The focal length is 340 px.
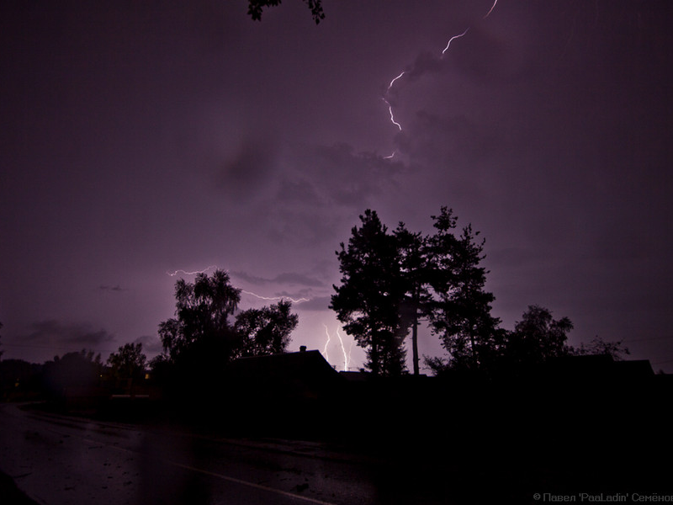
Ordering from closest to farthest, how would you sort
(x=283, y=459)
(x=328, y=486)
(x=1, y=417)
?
(x=328, y=486)
(x=283, y=459)
(x=1, y=417)

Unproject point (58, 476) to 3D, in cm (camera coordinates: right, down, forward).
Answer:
(-687, 559, 870)

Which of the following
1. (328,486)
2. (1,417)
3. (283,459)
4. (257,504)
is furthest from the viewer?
(1,417)

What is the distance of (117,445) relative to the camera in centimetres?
1427

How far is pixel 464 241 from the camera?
32036mm

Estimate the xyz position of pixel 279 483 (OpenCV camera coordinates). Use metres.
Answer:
(-1.28, 5.32, 7.88)

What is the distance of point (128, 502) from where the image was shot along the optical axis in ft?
21.6

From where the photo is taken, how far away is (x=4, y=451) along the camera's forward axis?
12427 millimetres

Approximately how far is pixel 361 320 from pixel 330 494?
26384 mm

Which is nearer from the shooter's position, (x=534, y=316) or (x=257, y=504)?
(x=257, y=504)

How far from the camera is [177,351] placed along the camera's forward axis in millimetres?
45351

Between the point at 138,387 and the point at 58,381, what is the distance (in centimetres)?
4587

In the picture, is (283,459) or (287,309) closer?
(283,459)

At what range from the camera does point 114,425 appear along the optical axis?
2444 centimetres

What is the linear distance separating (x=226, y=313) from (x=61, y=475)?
41911 mm

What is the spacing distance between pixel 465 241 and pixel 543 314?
29.3 meters

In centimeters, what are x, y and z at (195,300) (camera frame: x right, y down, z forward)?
(-1942, 680, 4825)

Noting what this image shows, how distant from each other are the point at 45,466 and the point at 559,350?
57.5m

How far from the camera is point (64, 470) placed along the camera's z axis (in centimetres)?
950

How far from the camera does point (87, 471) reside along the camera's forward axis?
9.31m

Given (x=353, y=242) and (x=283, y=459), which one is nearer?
(x=283, y=459)

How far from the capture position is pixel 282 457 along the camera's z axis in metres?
11.7

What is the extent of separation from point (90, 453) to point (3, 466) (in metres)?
2.77
